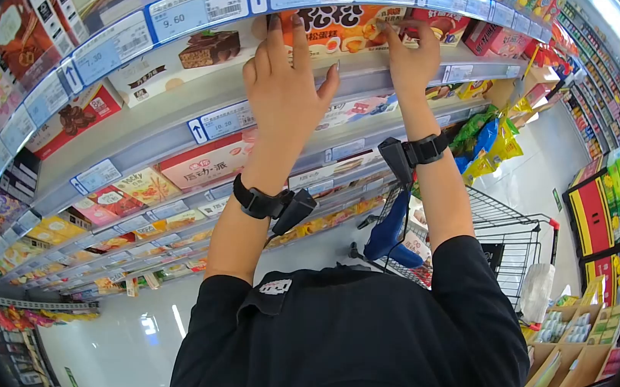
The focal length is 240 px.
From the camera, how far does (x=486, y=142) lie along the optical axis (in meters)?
0.540

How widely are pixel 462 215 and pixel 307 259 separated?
1114mm

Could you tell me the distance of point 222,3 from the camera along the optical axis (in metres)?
0.125

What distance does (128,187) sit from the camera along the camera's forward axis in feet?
1.025

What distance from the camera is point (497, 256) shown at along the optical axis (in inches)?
31.06

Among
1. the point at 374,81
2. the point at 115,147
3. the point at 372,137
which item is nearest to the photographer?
the point at 115,147

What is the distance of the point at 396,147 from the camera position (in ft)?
1.042

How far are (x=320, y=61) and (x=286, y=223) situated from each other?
0.234 m

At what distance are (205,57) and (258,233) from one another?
0.252 m

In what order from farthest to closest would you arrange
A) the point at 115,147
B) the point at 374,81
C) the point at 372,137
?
1. the point at 372,137
2. the point at 374,81
3. the point at 115,147

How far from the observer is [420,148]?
0.297m

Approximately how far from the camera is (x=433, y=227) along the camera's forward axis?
32.4cm

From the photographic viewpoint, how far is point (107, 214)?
357mm

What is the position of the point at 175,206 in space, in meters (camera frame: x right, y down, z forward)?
(-0.276, 0.030, 0.426)

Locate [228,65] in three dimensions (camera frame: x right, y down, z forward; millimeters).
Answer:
(-116, -178, 281)

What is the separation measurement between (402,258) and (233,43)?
706 mm

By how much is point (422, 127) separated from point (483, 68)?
0.915ft

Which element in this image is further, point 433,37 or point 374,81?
point 374,81

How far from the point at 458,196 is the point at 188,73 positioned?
43.1cm

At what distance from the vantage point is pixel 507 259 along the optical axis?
727 mm

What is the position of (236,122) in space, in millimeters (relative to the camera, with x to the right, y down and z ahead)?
(-91, -86, 271)

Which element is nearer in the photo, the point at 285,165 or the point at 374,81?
the point at 285,165
